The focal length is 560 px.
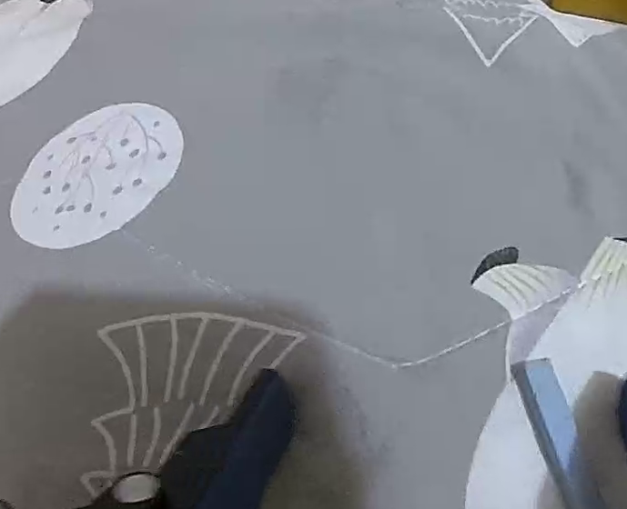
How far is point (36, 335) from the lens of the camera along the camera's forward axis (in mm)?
138

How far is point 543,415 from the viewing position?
0.109m

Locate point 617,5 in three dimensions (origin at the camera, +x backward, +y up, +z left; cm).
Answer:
(-17.8, 9.7, -11.2)

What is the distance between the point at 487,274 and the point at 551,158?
44 millimetres

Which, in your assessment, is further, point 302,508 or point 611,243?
point 611,243

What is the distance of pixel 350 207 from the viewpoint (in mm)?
146

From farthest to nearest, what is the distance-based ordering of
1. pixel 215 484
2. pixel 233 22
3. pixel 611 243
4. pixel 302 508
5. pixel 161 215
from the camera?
pixel 233 22
pixel 161 215
pixel 611 243
pixel 302 508
pixel 215 484

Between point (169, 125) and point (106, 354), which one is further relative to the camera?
point (169, 125)

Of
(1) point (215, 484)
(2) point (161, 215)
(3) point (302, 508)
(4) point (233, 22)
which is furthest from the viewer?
(4) point (233, 22)

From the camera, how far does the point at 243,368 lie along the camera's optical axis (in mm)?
127

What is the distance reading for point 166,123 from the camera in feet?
0.570

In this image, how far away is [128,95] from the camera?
185 mm

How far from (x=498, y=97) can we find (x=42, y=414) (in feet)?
0.516

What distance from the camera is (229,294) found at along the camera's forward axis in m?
0.137

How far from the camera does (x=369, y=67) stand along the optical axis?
17.5 cm

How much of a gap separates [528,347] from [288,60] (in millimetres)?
121

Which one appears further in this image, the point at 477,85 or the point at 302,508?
the point at 477,85

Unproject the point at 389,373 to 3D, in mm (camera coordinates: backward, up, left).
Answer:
(-121, -26, -16)

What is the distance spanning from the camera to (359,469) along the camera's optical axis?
0.361ft

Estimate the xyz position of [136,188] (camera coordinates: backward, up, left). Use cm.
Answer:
(-16.0, 1.9, 5.3)

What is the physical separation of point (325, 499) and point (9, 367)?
0.297 feet

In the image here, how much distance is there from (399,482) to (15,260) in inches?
4.89

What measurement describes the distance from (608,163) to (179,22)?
0.543 feet
